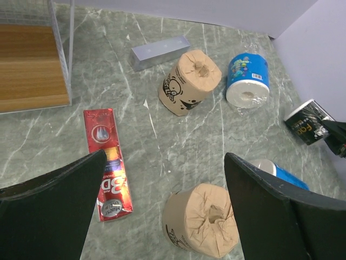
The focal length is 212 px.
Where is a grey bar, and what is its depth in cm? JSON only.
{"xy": [160, 51], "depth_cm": 51.2}
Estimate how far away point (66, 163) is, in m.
0.376
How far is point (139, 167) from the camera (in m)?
0.428
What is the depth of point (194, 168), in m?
0.478
